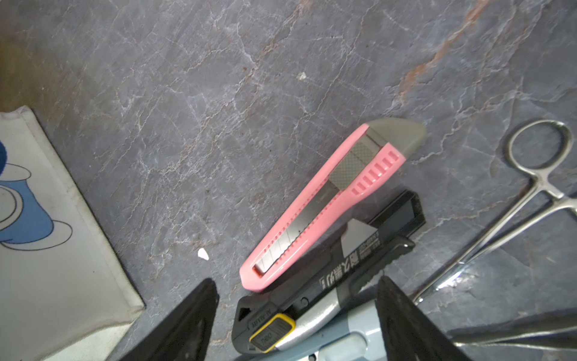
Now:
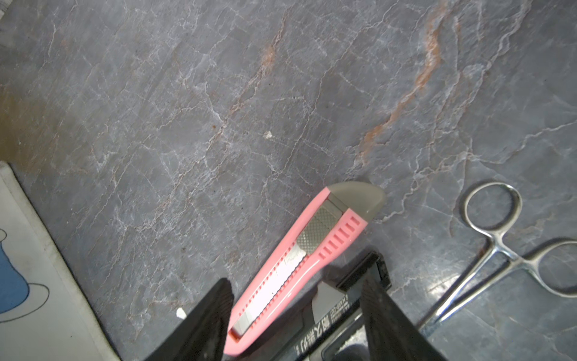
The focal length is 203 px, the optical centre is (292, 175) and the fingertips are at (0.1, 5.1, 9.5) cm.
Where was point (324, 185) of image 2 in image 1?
[360, 124]
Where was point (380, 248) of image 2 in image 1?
[414, 188]
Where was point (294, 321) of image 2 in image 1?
[322, 256]
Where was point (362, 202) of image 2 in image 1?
[402, 138]
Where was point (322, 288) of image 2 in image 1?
[352, 225]
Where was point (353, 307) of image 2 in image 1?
[383, 243]
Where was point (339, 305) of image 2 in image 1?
[369, 241]
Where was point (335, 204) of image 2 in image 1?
[373, 139]
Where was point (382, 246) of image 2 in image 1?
[416, 187]
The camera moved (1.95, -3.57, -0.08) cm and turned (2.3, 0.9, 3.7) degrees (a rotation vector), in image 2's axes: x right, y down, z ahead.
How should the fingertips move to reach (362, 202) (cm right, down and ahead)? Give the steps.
Match in image 1: (402, 138)
Lens distortion: small
Corrected for the turn = (402, 138) rotated by (-2.3, -0.9, -3.7) degrees = (395, 140)
Disparity in y = 140 - 202 = -62 px
Pixels from centre = 140 - 175 = -35 px
Depth = (focal length * move down - pixels from centre * move ahead) / disparity = (203 * (-3.57) - (-35) * (-0.08)) / (-62) = (-724.71 - 2.8) / (-62) = -727.51 / (-62) = 11.7 cm
Right of the camera = (x - centre x) * depth / focal length = (362 - 292) * 11.7 / 203 = 4.0 cm
Down from the camera = (y - centre y) * depth / focal length = (202 - 175) * 11.7 / 203 = 1.6 cm
From the fingertips = (right, down, depth) - fingertips = (4.0, 1.6, 11.7) - (0.1, 5.1, 9.5) = (3.9, -3.5, 2.2) cm
Between the fingers? no
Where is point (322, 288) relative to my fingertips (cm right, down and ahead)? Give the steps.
Match in image 1: (352, 225)
Lens distortion: small
Corrected for the turn = (352, 225) rotated by (-2.3, -0.9, -3.7) degrees = (353, 230)
Disparity in y = 230 - 288 = -58 px
Pixels from centre = 230 - 175 = 55 px
Depth = (focal length * move down - pixels from centre * move ahead) / disparity = (203 * (-3.57) - 55 * (-0.08)) / (-58) = (-724.71 - (-4.4)) / (-58) = -720.31 / (-58) = 12.4 cm
Right of the camera ~ 1.8 cm
Down from the camera ~ 6.4 cm
From the fingertips = (right, down, depth) - fingertips = (1.8, 6.4, 12.4) - (0.1, 5.1, 9.5) = (1.7, 1.3, 2.9) cm
Between the fingers? no
